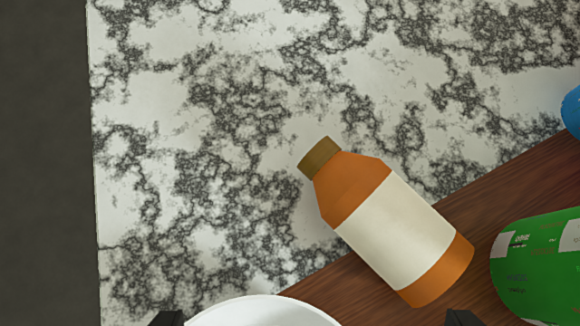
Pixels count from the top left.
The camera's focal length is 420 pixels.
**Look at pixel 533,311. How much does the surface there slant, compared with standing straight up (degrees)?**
0 degrees

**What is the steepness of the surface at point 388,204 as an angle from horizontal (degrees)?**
2 degrees

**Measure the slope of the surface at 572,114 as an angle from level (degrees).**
86 degrees

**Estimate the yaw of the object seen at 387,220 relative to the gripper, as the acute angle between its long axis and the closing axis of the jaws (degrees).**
45 degrees

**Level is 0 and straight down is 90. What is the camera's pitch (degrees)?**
74 degrees

